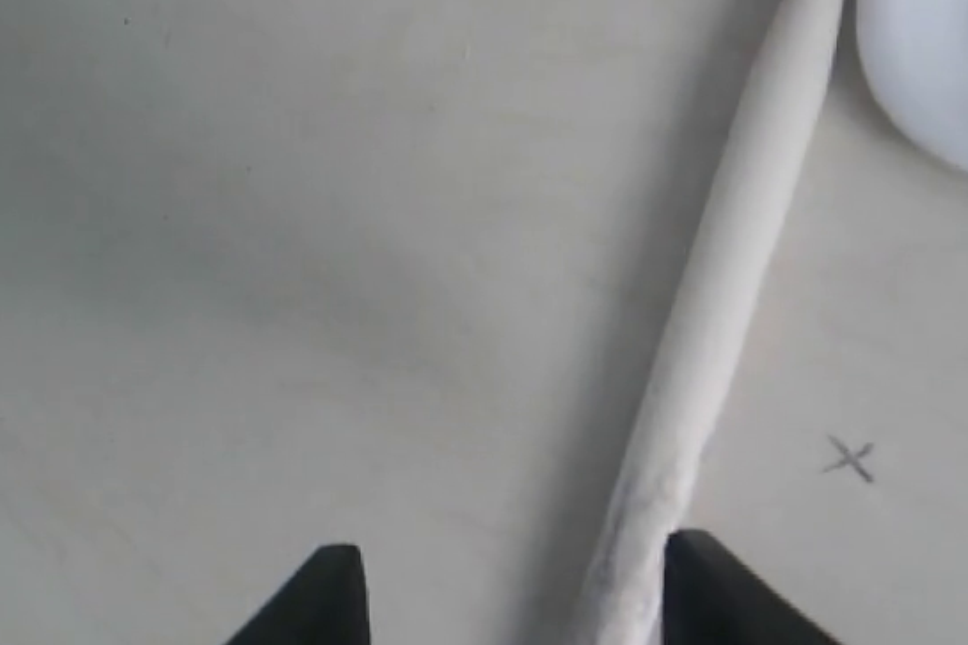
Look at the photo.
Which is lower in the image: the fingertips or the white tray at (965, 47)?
The fingertips.
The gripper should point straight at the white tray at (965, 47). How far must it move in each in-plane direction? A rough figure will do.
Right by 0.08m, then up by 0.07m.
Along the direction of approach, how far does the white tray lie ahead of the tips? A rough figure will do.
0.06m.
